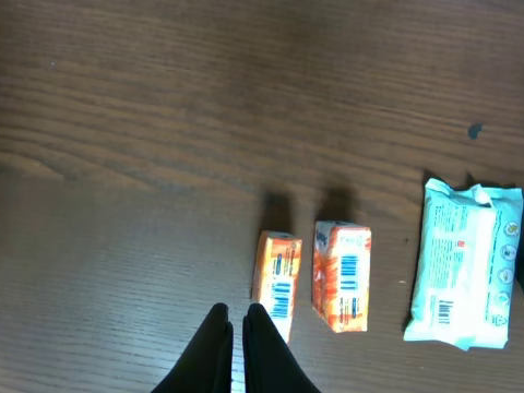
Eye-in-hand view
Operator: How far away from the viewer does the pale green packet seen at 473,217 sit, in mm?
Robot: ~289 mm.
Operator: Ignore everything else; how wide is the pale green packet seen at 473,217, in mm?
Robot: ~76 mm.
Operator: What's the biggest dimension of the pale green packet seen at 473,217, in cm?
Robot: ~13.3 cm.
